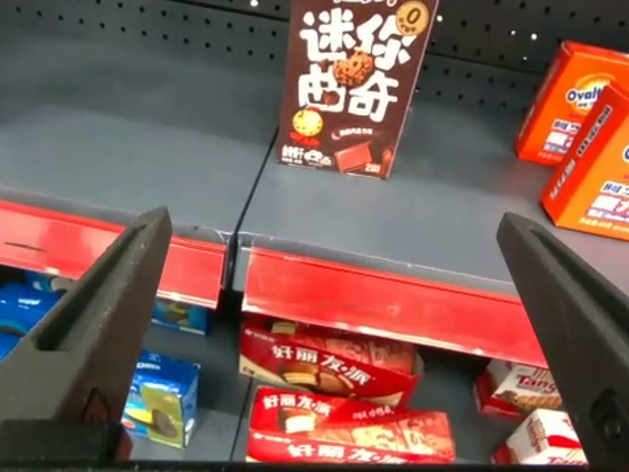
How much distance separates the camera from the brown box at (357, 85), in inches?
11.0 in.
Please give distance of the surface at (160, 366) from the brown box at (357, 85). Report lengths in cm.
36.7 cm.
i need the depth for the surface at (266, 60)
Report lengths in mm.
453 mm.
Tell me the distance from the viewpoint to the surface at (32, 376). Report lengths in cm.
6.8 cm.
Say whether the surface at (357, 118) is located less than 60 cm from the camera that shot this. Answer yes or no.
Yes.
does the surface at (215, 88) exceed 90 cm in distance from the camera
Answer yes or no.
No.
